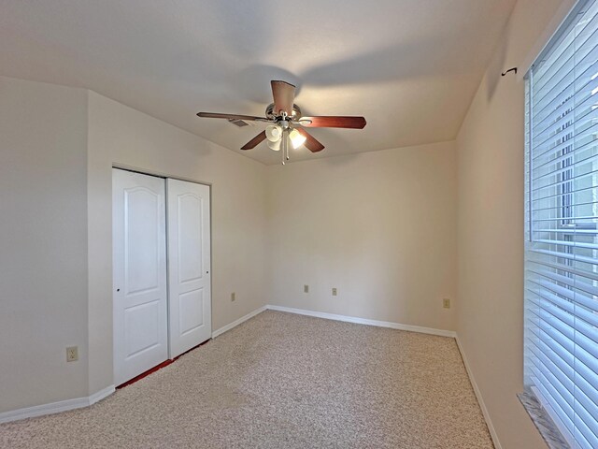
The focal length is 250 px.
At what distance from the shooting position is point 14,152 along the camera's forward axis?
1857 mm

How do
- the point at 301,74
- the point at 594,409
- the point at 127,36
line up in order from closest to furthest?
the point at 594,409, the point at 127,36, the point at 301,74

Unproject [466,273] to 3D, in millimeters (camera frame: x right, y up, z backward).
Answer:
(1656, -484, -2512)

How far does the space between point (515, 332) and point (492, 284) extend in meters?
0.42

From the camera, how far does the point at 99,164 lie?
209cm

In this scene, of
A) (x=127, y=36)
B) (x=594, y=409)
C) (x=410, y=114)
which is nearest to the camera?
(x=594, y=409)

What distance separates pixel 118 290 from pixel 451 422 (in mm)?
2843

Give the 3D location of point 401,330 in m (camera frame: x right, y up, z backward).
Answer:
(1.37, -1.42, -3.40)

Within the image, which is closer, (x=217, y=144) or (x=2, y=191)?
(x=2, y=191)

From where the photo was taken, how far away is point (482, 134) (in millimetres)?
1886

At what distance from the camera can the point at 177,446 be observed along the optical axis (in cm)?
162

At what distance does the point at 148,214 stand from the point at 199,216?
24.6 inches

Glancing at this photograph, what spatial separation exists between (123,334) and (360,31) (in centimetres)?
294

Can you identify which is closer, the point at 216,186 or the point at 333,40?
the point at 333,40

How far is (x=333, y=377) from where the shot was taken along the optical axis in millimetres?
2354

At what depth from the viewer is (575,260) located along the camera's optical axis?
2.77 feet

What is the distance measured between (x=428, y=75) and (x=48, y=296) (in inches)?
128

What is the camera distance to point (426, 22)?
4.41 feet

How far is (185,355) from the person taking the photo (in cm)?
277

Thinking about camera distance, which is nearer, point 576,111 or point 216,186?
point 576,111

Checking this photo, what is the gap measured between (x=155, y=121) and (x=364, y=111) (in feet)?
6.69

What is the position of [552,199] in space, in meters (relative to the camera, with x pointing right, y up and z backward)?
(1.03, 0.10, -1.03)

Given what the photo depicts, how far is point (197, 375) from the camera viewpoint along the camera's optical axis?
7.84 ft
